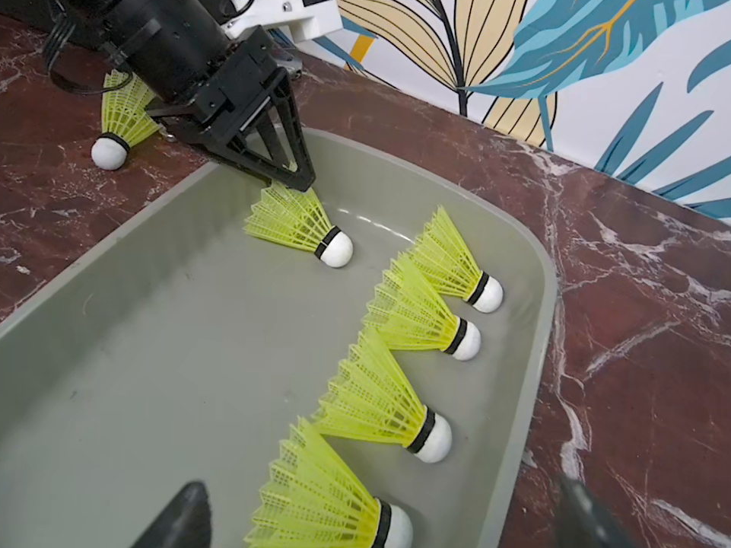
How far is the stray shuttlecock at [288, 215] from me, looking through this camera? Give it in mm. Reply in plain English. Measured from the camera, the stray shuttlecock at [288, 215] is 383 millimetres away.
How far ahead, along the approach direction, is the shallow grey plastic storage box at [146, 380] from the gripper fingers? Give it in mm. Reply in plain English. In the pointing direction, the distance still to close between the jaws and the shallow grey plastic storage box at [146, 380] is 177 millimetres.
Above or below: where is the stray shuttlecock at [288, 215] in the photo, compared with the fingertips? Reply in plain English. The stray shuttlecock at [288, 215] appears above the fingertips in the photo.
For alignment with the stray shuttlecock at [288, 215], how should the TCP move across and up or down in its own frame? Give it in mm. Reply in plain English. The alignment correction needed for the stray shuttlecock at [288, 215] in gripper coordinates is 71 millimetres to the left and 84 millimetres down.
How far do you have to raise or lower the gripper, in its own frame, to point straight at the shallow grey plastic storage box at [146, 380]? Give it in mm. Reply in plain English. The gripper's vertical error to the shallow grey plastic storage box at [146, 380], expressed in its own frame, is 139 millimetres down.
